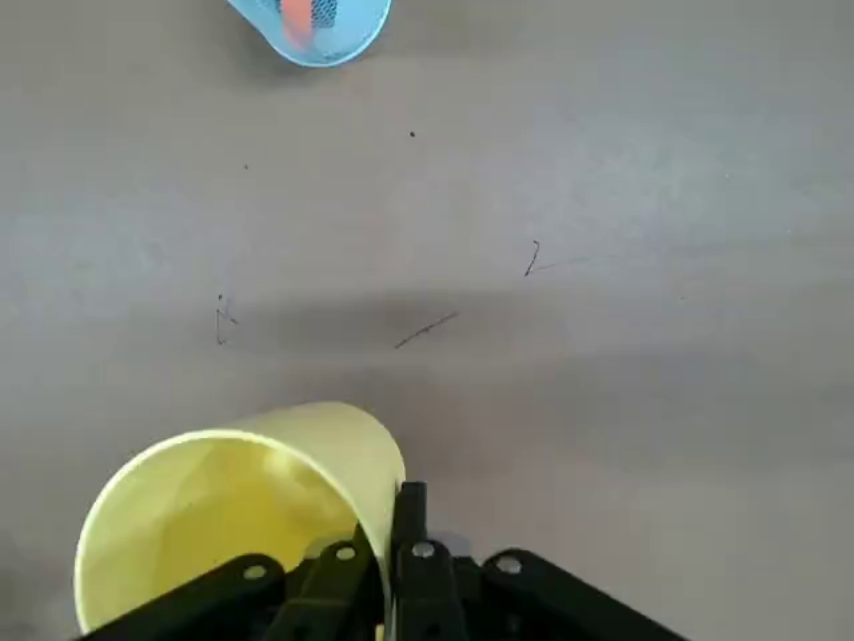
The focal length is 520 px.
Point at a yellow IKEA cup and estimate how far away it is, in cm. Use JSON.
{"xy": [280, 484], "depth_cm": 18.7}
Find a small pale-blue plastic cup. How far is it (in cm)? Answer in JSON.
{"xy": [342, 27], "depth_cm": 26.4}
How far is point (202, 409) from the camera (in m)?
0.338
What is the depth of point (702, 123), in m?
0.266
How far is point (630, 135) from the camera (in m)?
0.273
